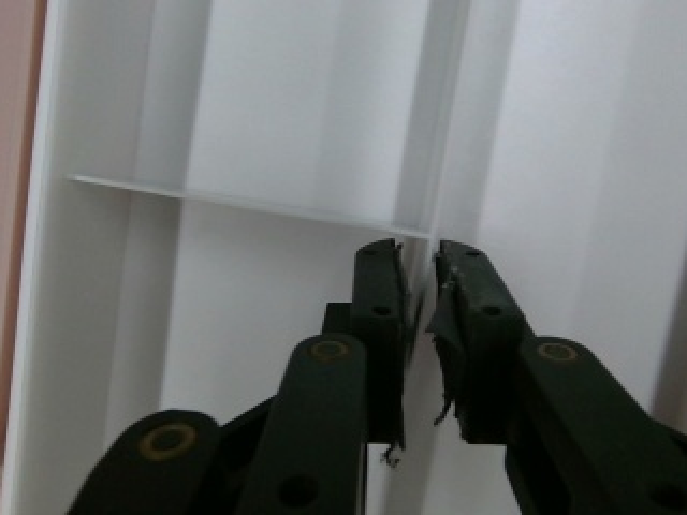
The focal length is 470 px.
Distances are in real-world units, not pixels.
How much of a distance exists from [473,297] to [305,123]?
6.7cm

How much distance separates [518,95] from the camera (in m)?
0.114

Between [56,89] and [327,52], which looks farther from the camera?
[327,52]

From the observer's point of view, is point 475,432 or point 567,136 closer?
point 475,432

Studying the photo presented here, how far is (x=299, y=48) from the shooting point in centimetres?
11.8

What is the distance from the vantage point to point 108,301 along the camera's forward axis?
121 mm

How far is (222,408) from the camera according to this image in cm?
12.8

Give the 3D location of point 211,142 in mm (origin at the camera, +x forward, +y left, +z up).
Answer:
(121, 33, 29)

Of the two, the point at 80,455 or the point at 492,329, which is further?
the point at 80,455

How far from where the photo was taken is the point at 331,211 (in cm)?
12.1

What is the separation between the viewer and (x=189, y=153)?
0.399 feet

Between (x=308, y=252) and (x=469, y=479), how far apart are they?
7.4cm

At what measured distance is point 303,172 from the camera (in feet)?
0.395

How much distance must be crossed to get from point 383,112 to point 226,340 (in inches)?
2.83

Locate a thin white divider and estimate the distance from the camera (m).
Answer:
(245, 200), 0.120 m

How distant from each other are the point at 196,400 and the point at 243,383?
0.045ft

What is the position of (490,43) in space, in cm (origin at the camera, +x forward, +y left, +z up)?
(11.3, -3.7, 5.3)

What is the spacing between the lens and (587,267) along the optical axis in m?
0.116
